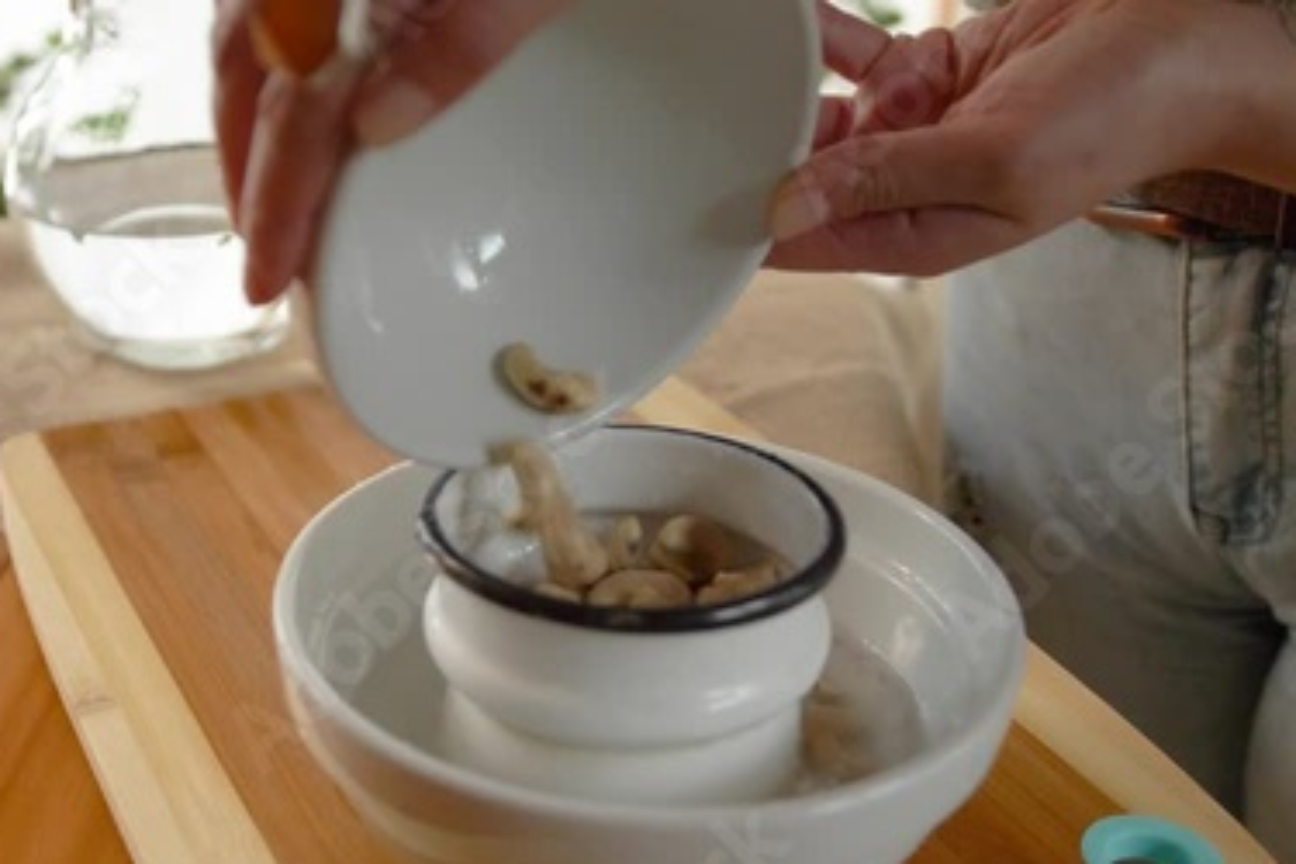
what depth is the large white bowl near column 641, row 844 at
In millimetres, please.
740
